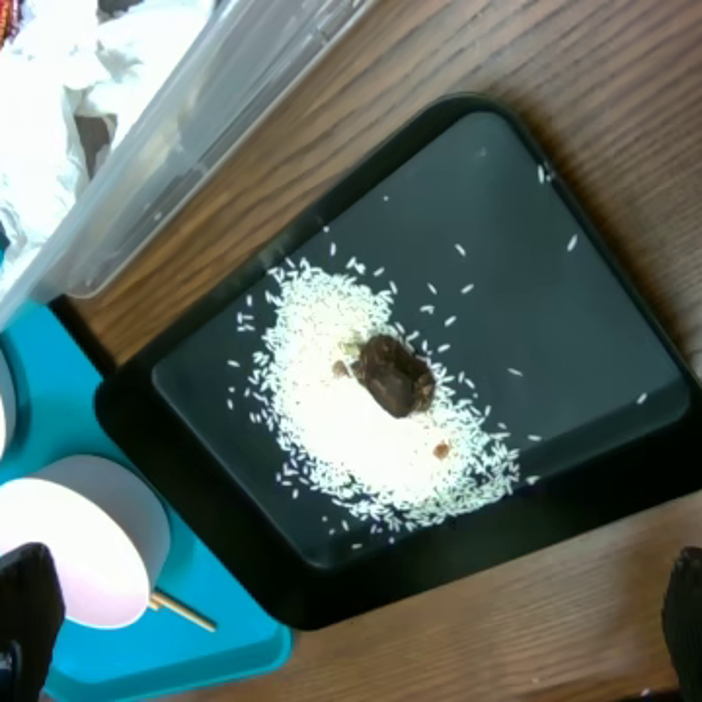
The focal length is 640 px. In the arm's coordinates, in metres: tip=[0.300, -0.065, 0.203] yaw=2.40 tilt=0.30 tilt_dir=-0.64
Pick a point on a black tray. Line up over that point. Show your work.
Black tray: at (457, 186)
Going straight down, the gripper lands at: (502, 226)
Gap right in the picture: about -0.021 m
Gap up in the picture: about 0.015 m
Picture right, in the arm's axes = (cos(yaw), sin(yaw)) = (cos(2.40), sin(2.40)) = (-0.737, 0.675)
Picture up, in the arm's axes = (-sin(yaw), cos(yaw)) = (-0.675, -0.737)
Move = gap right * picture right + gap up * picture up = -0.021 * (-0.737, 0.675) + 0.015 * (-0.675, -0.737) = (0.005, -0.025) m
New position = tip + move = (0.300, -0.065) + (0.005, -0.025) = (0.305, -0.090) m
Distance to move = sqrt(0.005^2 + (-0.025)^2) = 0.025 m
Already lined up (within 0.02 m)? 0.025 >= 0.02, so no
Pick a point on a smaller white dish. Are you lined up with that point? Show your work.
Smaller white dish: at (80, 507)
Going straight down, the gripper lands at: (502, 226)
Gap right in the picture: about -0.222 m
Gap up in the picture: about -0.178 m
Picture right, in the arm's axes = (cos(yaw), sin(yaw)) = (cos(2.40), sin(2.40)) = (-0.737, 0.675)
Picture up, in the arm's axes = (-sin(yaw), cos(yaw)) = (-0.675, -0.737)
Move = gap right * picture right + gap up * picture up = -0.222 * (-0.737, 0.675) + (-0.178) * (-0.675, -0.737) = (0.284, -0.019) m
New position = tip + move = (0.300, -0.065) + (0.284, -0.019) = (0.584, -0.084) m
Distance to move = sqrt(0.284^2 + (-0.019)^2) = 0.285 m
Lined up (within 0.02 m)? 0.285 >= 0.02, so no
